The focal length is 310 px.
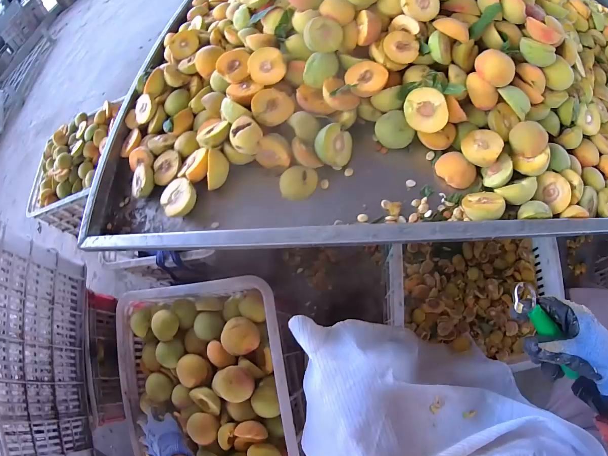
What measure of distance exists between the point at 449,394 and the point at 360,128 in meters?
0.435

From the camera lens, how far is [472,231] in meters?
0.353

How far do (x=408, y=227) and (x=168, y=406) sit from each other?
0.533 meters

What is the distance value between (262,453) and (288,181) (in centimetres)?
47.0

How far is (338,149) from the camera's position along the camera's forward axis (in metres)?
0.451

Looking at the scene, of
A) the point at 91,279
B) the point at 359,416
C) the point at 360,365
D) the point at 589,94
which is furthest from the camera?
the point at 91,279

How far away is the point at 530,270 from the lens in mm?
533

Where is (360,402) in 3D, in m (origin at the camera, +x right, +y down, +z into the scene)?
(0.058, 0.193, 0.300)

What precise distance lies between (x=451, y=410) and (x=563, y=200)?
35.2 cm

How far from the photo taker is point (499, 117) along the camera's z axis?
39.2cm

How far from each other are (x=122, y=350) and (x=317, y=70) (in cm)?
64.1

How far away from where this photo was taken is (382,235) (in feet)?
1.234

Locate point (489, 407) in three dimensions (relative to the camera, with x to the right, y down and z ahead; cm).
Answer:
(26.2, 26.5, 33.7)

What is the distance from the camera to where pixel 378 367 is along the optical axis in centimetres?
33.8

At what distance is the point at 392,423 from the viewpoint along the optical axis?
0.303 metres

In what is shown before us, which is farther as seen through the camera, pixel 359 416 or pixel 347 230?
pixel 347 230

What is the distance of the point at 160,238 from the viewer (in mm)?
428

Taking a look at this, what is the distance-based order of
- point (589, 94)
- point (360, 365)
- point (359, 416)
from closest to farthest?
point (359, 416), point (360, 365), point (589, 94)

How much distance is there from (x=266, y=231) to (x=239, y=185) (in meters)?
0.132

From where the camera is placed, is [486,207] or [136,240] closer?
[486,207]

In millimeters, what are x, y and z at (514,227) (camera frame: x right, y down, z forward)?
(275, -3, 342)

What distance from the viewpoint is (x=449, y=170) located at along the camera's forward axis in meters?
0.422

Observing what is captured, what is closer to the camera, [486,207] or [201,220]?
[486,207]
